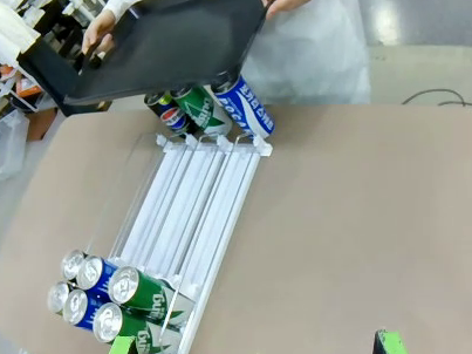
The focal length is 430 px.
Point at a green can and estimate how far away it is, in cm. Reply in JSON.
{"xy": [144, 294], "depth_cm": 52.5}
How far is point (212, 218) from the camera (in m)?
0.686
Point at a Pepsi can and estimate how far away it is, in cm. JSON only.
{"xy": [161, 103], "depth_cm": 72.4}
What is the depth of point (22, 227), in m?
0.964
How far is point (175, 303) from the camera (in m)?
0.593
